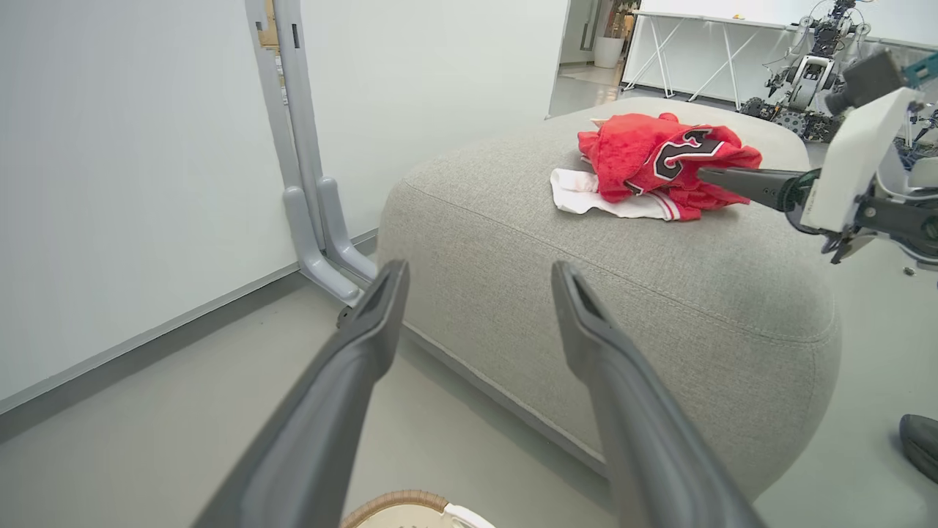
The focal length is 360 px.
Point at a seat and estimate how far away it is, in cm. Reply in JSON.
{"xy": [623, 292], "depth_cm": 33.7}
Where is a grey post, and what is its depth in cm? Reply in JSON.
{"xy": [308, 183], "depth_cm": 67.7}
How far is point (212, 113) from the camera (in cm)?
51.0
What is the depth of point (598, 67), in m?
4.778
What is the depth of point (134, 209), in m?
0.473
